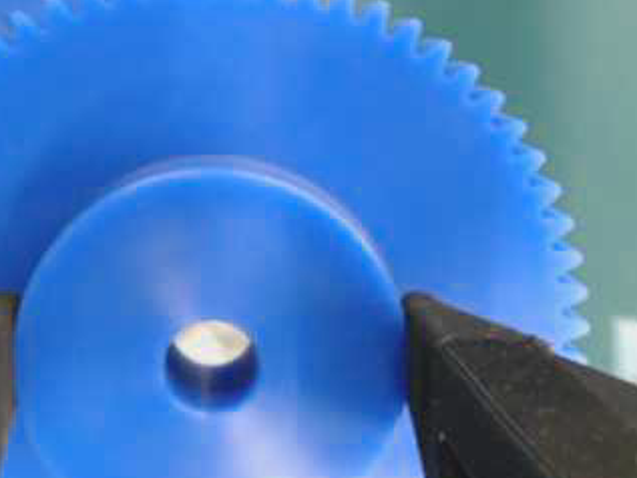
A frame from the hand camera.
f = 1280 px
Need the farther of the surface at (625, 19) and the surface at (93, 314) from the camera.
surface at (625, 19)

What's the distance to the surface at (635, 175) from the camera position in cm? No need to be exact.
27

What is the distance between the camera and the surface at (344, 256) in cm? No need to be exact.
15

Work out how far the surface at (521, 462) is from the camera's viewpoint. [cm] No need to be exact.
11

